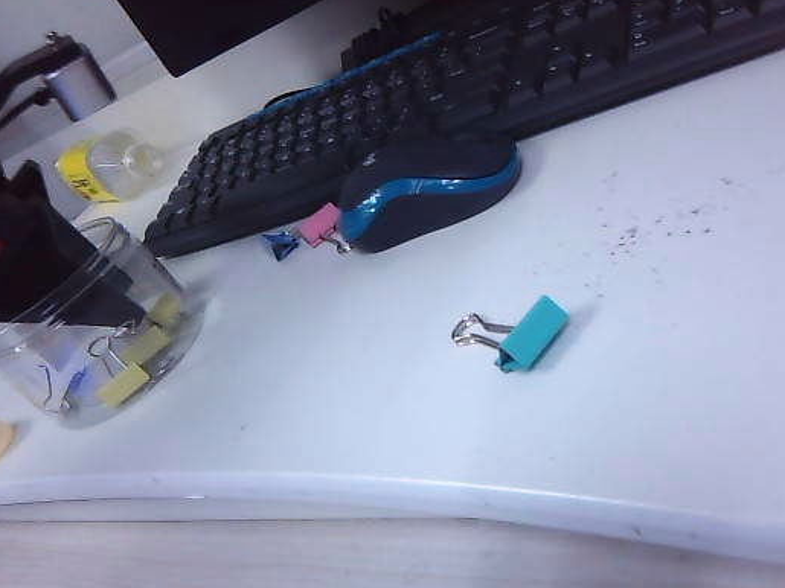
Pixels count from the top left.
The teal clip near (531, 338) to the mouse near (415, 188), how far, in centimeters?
Straight line: 12.6 cm.
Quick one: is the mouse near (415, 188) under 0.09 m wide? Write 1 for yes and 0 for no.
1
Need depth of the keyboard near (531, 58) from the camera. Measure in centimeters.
Somewhere near 37.8 cm.
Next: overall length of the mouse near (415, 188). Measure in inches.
My estimate is 3.6 in.
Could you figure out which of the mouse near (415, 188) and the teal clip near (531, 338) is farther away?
The mouse is further.
